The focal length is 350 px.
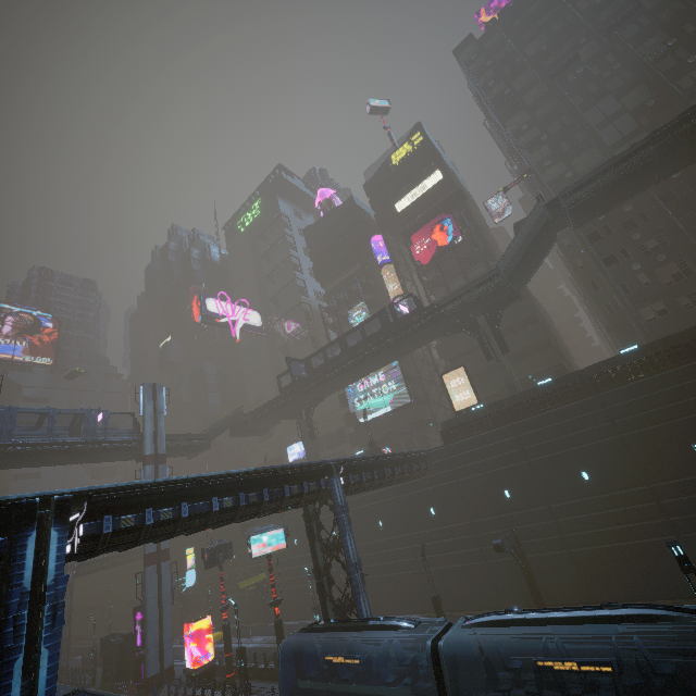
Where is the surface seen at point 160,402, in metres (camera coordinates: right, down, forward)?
(-21.01, 6.15, 38.97)

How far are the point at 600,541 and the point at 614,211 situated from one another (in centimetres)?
3059

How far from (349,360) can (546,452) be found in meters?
20.9

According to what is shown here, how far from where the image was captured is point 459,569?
27656mm

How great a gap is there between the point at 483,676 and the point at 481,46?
6292 centimetres

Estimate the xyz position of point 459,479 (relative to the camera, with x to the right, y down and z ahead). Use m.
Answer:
(9.30, 10.93, 29.03)

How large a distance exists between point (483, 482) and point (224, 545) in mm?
21601

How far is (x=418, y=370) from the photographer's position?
45625mm

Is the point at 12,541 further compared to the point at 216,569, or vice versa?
the point at 216,569

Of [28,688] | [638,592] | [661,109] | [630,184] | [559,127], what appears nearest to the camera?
[28,688]

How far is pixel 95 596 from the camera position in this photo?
71688 millimetres

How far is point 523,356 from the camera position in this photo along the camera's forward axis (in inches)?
1515

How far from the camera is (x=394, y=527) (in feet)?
105

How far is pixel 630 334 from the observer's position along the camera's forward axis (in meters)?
34.7

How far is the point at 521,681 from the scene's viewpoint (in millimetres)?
10984

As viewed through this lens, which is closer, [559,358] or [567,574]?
[567,574]

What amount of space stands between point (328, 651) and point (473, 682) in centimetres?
704

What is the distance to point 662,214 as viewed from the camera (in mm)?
31109

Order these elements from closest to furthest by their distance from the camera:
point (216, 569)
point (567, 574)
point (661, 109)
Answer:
point (567, 574) → point (661, 109) → point (216, 569)

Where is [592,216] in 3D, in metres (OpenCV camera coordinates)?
(21.04, -11.29, 29.98)

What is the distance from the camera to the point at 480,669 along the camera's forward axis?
12305 millimetres

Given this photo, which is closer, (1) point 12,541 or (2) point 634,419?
(1) point 12,541

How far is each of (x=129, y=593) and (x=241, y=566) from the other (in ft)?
112
